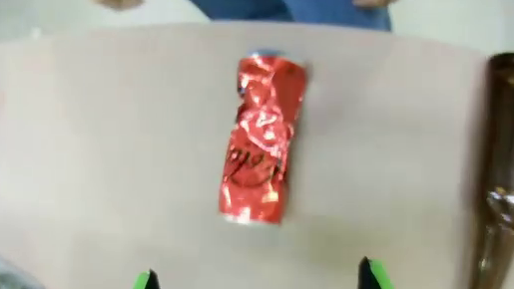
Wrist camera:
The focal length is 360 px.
Which is the more faraway one, the red can located at 261,140 or the smooth matt tan table located at 78,173?
Options: the red can | the smooth matt tan table
Answer: the smooth matt tan table
Planning a pinch grasp: is the red can located at 261,140 narrower than the 0.9 inches finger gap?
Options: No | Yes
Answer: No
How far do you reckon the red can located at 261,140 is from the brown bottle located at 511,144?
Options: 4.0 inches | 6.2 inches
Answer: 6.2 inches
How long is the red can located at 261,140, measured along its longest visible side?
Options: 4.1 inches | 8.5 inches
Answer: 4.1 inches
